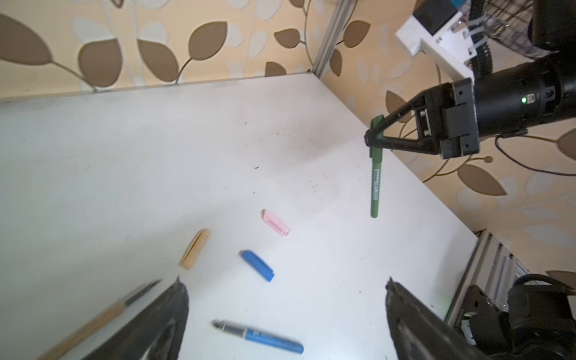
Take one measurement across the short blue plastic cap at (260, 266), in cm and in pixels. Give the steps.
Physical size ≈ 6.0 cm
Opposite edges: (243, 250), (272, 278)
Size in pixels = √((272 − 243)² + (278 − 250)²) = 40 px
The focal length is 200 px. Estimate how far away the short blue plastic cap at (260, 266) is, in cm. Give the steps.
Distance from the camera = focal length × physical size / size in pixels = 200 × 6.0 / 40 = 30.0 cm
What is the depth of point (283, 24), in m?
0.585
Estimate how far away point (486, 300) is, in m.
0.408
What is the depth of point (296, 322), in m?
0.291
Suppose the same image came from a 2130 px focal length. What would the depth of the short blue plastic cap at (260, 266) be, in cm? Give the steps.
Distance from the camera = focal length × physical size / size in pixels = 2130 × 6.0 / 40 = 319.5 cm
